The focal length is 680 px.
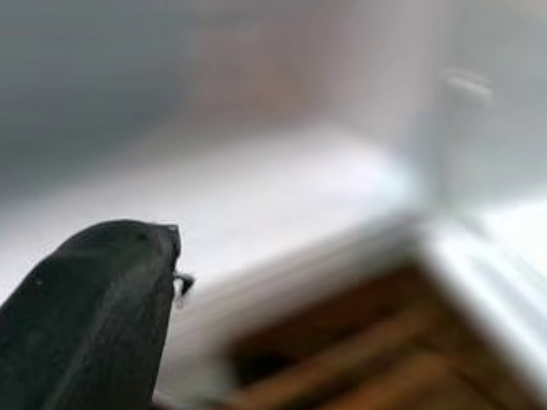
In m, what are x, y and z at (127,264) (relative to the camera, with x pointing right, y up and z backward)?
(-0.017, -0.007, -0.083)

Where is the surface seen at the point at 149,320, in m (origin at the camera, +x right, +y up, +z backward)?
(-0.016, -0.015, -0.091)

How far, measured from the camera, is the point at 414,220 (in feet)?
1.227

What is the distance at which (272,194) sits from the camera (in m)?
0.406

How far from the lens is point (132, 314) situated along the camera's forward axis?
8.3 cm

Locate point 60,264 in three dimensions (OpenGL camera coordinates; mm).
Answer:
(-23, -7, -79)

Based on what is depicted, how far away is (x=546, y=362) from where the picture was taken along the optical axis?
28.0cm

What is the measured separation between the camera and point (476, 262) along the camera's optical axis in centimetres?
33.0

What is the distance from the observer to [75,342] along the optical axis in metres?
0.069

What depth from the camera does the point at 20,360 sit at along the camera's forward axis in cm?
6.7

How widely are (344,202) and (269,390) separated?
124 millimetres

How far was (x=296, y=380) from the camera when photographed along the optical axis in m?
0.333

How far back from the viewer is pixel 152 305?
0.091 meters
